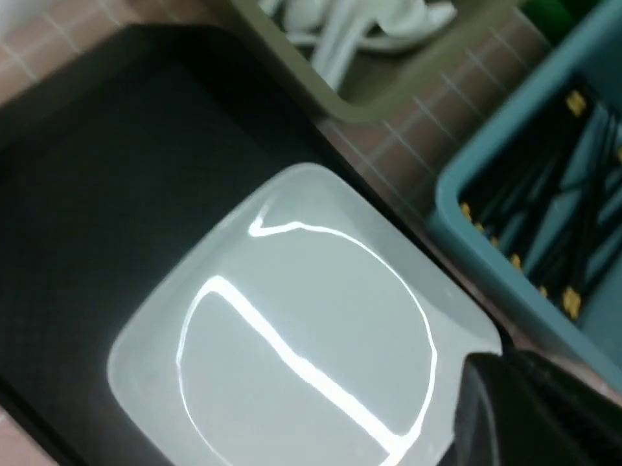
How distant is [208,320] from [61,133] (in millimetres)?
172

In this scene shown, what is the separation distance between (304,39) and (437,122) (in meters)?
0.141

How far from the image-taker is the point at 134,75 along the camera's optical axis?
441 millimetres

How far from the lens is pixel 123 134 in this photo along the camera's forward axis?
0.439m

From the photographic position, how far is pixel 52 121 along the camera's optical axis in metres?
0.408

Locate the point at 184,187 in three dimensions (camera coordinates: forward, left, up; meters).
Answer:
(0.445, 0.096, 0.035)

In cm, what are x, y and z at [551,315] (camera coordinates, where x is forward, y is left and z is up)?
(41.8, -16.7, -5.8)

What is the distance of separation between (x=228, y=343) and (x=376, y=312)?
12.2 centimetres

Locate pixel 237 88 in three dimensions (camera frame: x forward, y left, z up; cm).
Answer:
(47.5, 5.9, 11.7)

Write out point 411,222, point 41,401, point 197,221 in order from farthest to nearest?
point 411,222 → point 197,221 → point 41,401

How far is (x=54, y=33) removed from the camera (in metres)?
0.441

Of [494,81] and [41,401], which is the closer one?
[41,401]

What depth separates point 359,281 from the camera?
0.472 meters

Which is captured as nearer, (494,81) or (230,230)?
(230,230)

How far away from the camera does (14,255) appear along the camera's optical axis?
39.8cm

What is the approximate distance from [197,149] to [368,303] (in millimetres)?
182

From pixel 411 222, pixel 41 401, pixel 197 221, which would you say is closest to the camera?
pixel 41 401

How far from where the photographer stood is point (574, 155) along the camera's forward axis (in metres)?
0.574

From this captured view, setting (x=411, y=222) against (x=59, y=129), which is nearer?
(x=59, y=129)

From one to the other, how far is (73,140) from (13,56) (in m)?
0.076

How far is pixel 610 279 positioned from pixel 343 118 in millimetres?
317

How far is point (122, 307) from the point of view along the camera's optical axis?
0.413 m

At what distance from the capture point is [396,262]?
0.482 m
